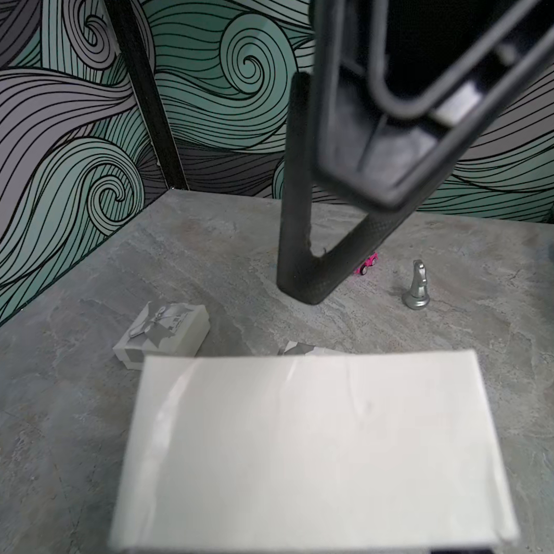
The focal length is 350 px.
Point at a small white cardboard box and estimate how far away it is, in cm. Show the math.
Location: (296, 453)
Edge pixels: (125, 457), (499, 450)
Apparent size = √((499 - 125)² + (457 - 450)²) = 374 px
Actual size ≈ 6.6 cm
Depth = focal length × actual size / apparent size = 350 × 6.6 / 374 = 6.2 cm
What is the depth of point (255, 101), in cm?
63.6
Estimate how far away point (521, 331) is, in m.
0.39
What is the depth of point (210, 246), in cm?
56.7
